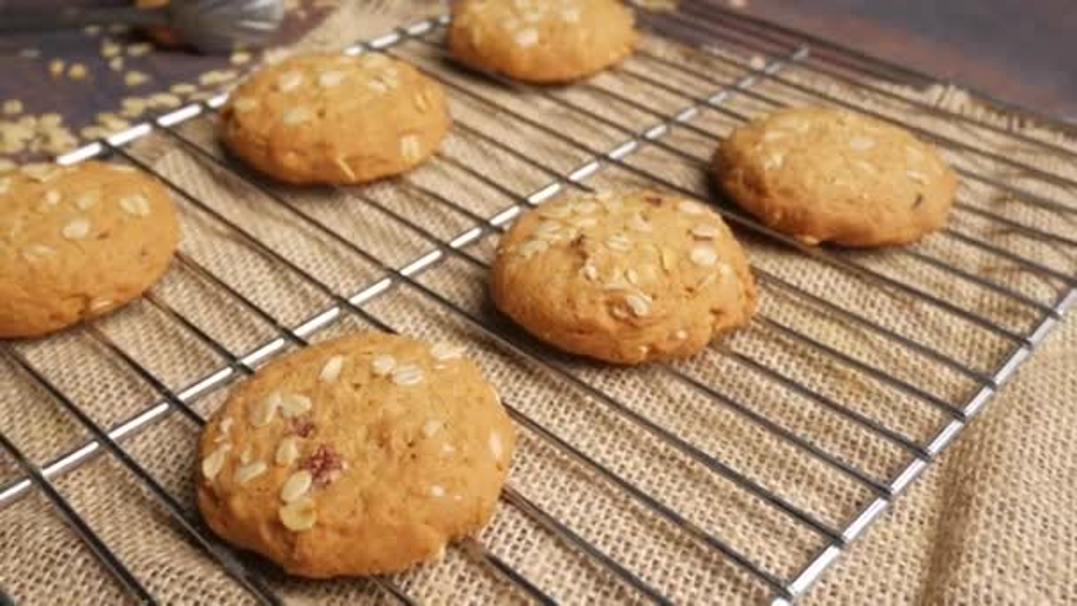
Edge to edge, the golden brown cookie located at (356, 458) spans 72 millimeters.
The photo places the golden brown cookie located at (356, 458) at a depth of 348 millimeters.
